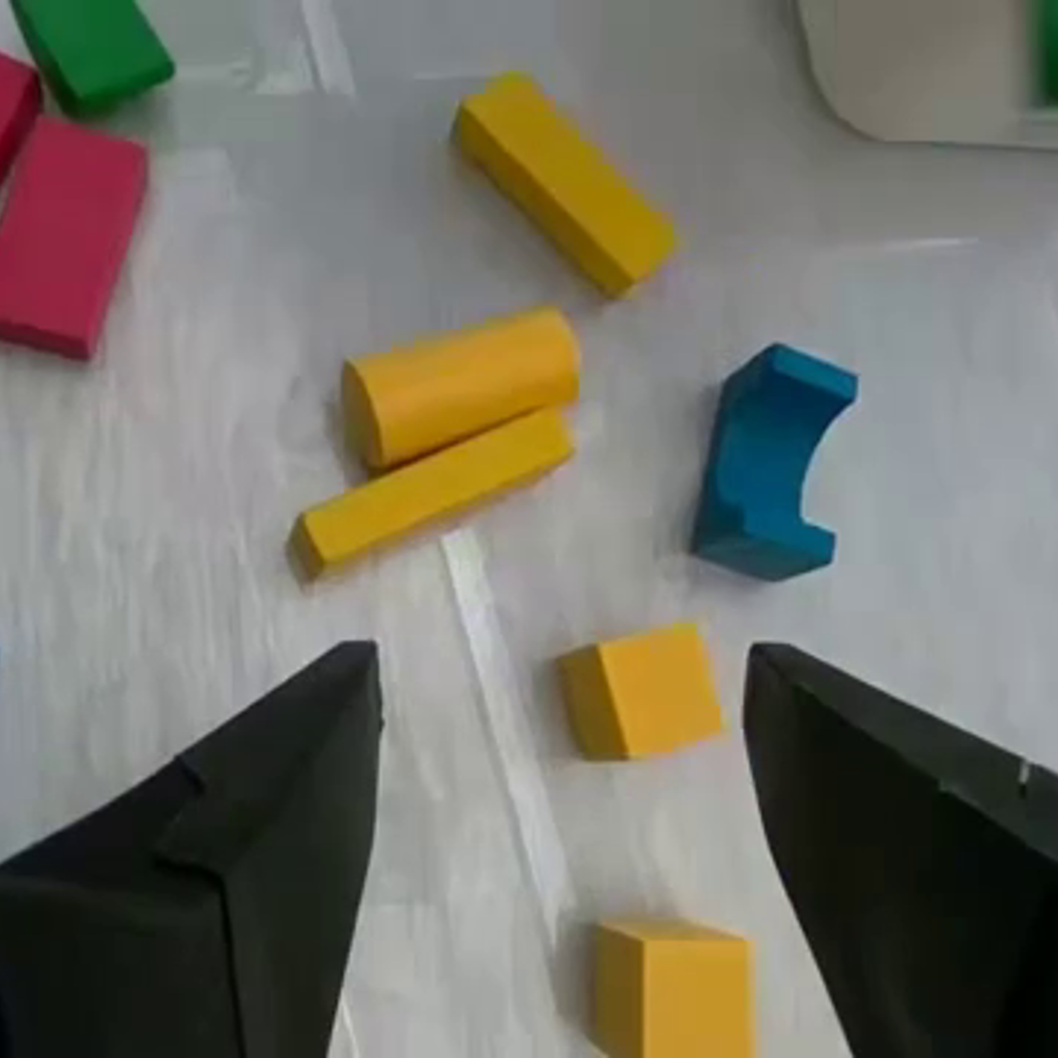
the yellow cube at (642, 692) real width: 0.039 m
